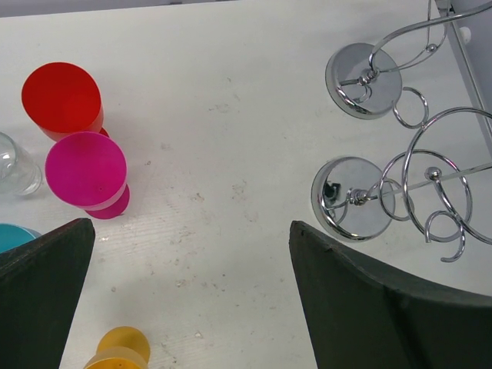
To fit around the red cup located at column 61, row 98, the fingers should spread 8.0 cm.
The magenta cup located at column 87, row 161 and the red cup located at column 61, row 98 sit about 7.7 cm from each other.
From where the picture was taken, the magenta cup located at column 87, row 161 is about 35.4 cm away.
